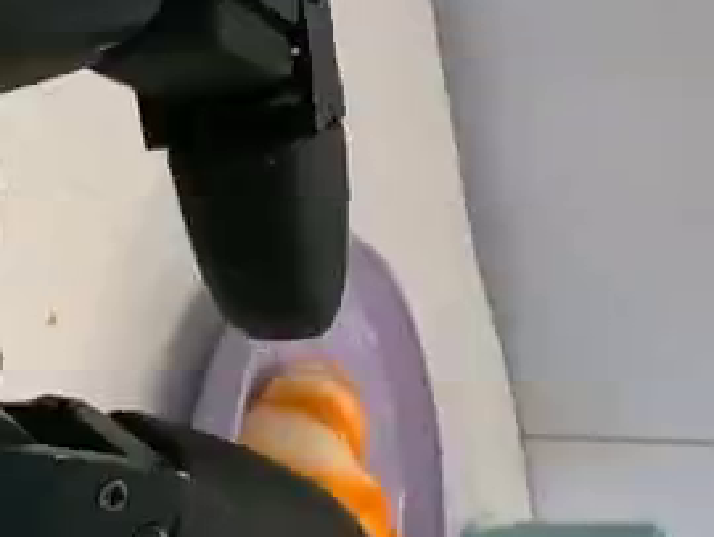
[request] What distance is pixel (564, 226) from the camera at?
A: 283 millimetres B: 622 millimetres
[reply] B
[request] From where the camera stands, is pixel (162, 226) or pixel (350, 88) closer?
A: pixel (350, 88) B: pixel (162, 226)
[reply] B
[request] how far away is pixel (387, 244) from the camera in this shot
A: 101 millimetres B: 486 millimetres C: 222 millimetres
[reply] B
[request] farther from camera: pixel (704, 191) or pixel (70, 228)?
A: pixel (70, 228) B: pixel (704, 191)
[reply] B
[request] I'd like the distance from the camera to pixel (625, 392).
A: 652 millimetres B: 342 millimetres
[reply] A
[request] how far pixel (70, 228) from pixel (387, 244)
A: 1042 millimetres B: 495 millimetres C: 235 millimetres D: 112 millimetres
[reply] C
